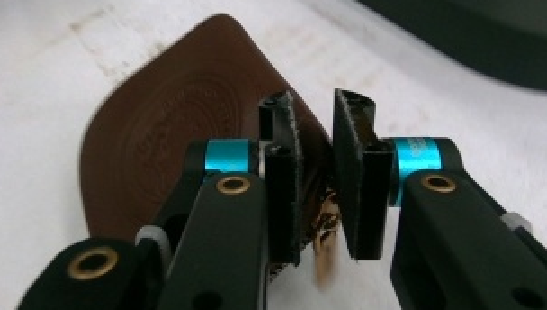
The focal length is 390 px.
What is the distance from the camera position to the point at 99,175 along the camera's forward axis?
0.158 meters

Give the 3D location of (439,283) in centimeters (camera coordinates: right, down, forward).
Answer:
(2.7, 2.1, 6.2)

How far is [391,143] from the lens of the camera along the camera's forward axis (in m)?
0.089

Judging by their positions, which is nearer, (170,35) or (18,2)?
(170,35)

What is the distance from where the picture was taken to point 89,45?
0.239 metres

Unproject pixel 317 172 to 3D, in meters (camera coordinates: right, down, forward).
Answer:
(0.012, 0.005, 0.109)

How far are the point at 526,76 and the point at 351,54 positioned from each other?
3.15 inches

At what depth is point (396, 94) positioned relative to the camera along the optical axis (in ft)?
0.596

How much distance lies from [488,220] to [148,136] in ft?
0.403

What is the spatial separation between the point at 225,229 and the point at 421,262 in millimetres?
38

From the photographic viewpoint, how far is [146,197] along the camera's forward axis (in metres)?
0.137

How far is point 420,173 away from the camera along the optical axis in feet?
0.258

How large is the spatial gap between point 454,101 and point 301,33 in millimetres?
90

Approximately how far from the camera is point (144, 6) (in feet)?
0.838

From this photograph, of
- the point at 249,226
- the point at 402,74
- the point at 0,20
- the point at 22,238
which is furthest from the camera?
the point at 0,20

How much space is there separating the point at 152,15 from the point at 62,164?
11.4 centimetres

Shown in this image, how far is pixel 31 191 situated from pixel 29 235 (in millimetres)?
23

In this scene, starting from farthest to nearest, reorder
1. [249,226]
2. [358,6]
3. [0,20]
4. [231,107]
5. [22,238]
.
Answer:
[0,20]
[358,6]
[22,238]
[231,107]
[249,226]

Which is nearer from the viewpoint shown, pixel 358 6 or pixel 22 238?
pixel 22 238

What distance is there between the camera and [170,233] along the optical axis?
0.075m

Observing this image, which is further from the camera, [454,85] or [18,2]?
[18,2]

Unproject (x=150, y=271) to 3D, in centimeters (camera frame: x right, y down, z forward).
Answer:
(-1.9, 1.8, 6.2)

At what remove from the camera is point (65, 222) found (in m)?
0.169
